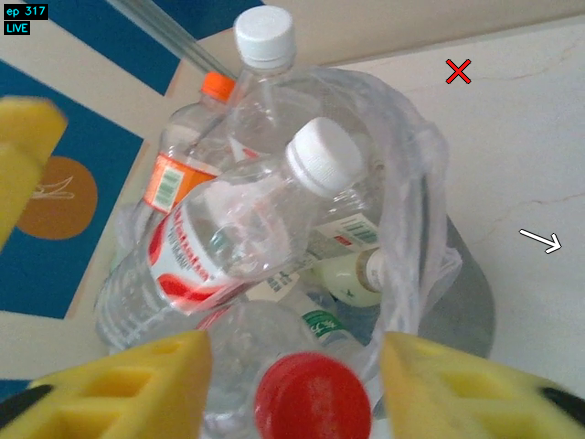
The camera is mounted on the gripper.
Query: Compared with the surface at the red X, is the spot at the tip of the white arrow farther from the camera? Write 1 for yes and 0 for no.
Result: 0
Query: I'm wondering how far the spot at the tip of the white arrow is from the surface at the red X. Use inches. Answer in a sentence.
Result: The Euclidean distance from the surface at the red X to the spot at the tip of the white arrow measures 11.0 inches.
